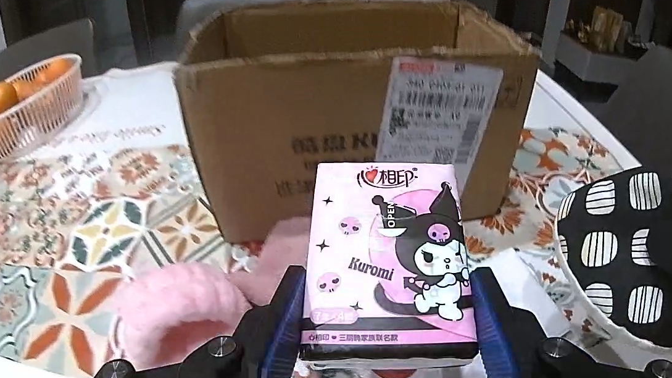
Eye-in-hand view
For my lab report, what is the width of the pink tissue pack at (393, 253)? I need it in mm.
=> 50 mm
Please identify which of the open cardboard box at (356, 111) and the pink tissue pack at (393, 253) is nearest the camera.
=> The pink tissue pack
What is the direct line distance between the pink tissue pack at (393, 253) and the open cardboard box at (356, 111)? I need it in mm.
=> 132 mm
